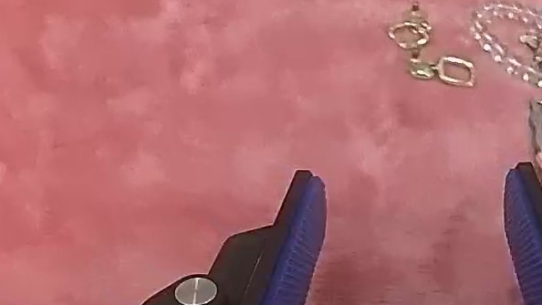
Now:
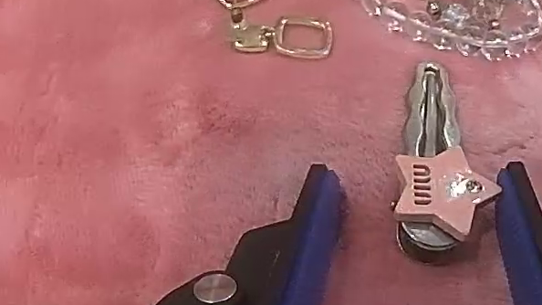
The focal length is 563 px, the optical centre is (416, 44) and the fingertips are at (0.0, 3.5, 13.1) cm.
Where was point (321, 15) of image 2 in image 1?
[466, 58]
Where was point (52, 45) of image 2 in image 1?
[281, 59]
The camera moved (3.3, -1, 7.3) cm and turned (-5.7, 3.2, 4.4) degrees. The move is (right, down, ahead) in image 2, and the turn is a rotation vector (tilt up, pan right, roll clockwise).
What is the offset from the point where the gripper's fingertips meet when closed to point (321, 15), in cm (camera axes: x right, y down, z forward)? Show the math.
In image 1: (466, 58)
Lens distortion: small
Corrected for the turn = (466, 58) rotated by (5.7, -3.2, -4.4) degrees = (433, -1)
Shift in x = 433 - 321 = 112 px
Pixels from centre = 433 - 416 = 17 px
Depth = (focal length * move right - pixels from centre * move ahead) / shift = (563 * 3.3 - 17 * 7.3) / 112 = (1857.9 - 124.1) / 112 = 1733.8 / 112 = 15.5 cm
Right of the camera = (x - centre x) * depth / focal length = (321 - 416) * 15.5 / 563 = -2.6 cm
Down from the camera = (y - centre y) * depth / focal length = (15 - 44) * 15.5 / 563 = -0.8 cm
From the fingertips = (right, down, depth) - fingertips = (-2.6, -0.8, 15.5) - (0.0, 3.5, 13.1) = (-2.6, -4.3, 2.4) cm
Between the fingers? no
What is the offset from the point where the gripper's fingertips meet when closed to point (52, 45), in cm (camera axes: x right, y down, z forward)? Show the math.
In image 1: (281, 59)
Lens distortion: too large to triangulate
Depth ≈ 12.2 cm
Right of the camera ≈ -9.3 cm
Down from the camera ≈ 0.0 cm
From the fingertips = (right, down, depth) - fingertips = (-9.3, 0.0, 12.2) - (0.0, 3.5, 13.1) = (-9.3, -3.5, -0.9) cm
Between the fingers? no
